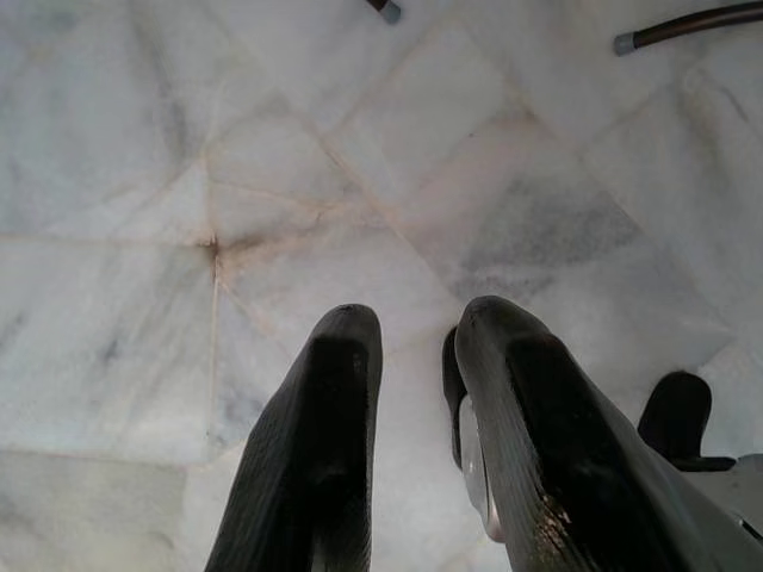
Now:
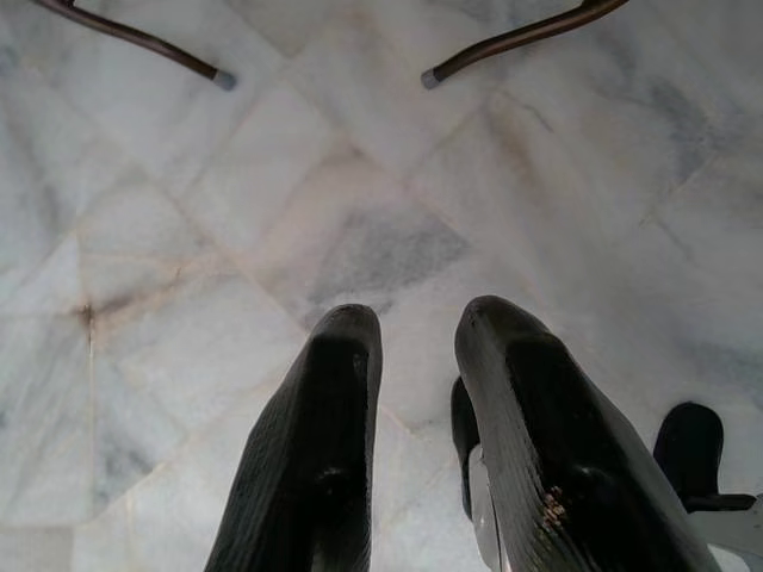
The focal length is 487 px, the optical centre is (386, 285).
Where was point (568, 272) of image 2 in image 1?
[743, 273]
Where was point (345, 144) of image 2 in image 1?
[517, 104]
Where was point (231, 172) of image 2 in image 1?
[387, 116]
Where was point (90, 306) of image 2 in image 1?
[216, 241]
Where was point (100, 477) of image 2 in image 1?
[219, 421]
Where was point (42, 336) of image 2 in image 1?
[161, 266]
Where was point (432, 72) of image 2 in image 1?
[631, 37]
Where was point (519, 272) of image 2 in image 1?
[691, 266]
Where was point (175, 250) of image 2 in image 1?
[317, 193]
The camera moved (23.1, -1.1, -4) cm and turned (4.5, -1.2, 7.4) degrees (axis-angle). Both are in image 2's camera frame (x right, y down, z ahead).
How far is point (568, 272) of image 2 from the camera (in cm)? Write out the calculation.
Same point in image 1: (743, 273)
Lens distortion: small
Corrected for the turn = (743, 273) rotated by (-4.5, 1.2, -7.4) degrees = (756, 264)
Disparity in x = 756 − 568 = 188 px
Pixels from centre = 756 − 386 = 370 px
Depth = (focal length × move right − pixels from centre × move ahead) / disparity = (487 × 23.1 − 370 × (-4)) / 188 = (11249.7 − (-1480)) / 188 = 12729.7 / 188 = 67.7 cm
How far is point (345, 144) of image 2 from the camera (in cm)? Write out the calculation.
Same point in image 1: (517, 104)
Lens distortion: small
Corrected for the turn = (517, 104) rotated by (-4.5, 1.2, -7.4) degrees = (503, 130)
Disparity in x = 503 − 345 = 158 px
Pixels from centre = 503 − 386 = 117 px
Depth = (focal length × move right − pixels from centre × move ahead) / disparity = (487 × 23.1 − 117 × (-4)) / 158 = (11249.7 − (-468)) / 158 = 11717.7 / 158 = 74.2 cm
